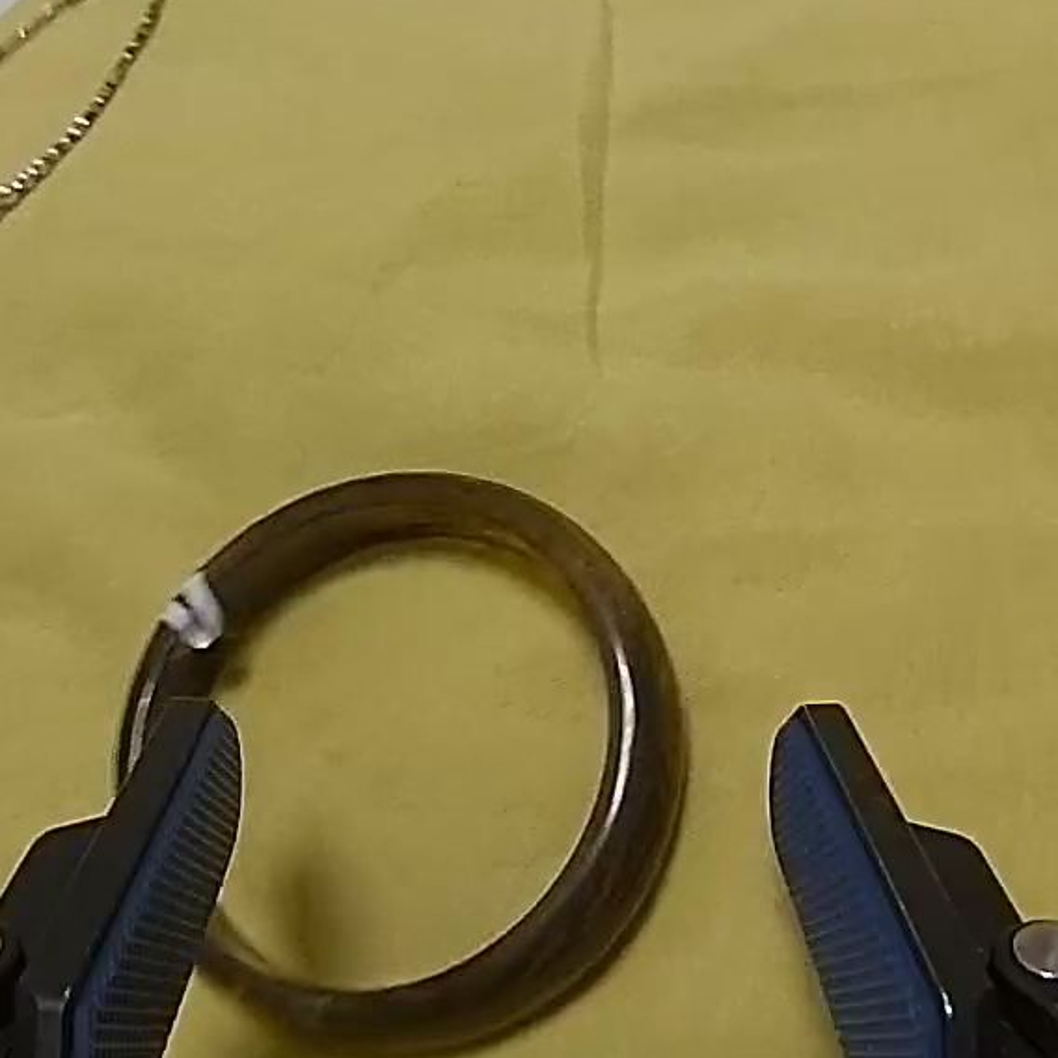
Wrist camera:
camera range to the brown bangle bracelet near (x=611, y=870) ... 5 in.
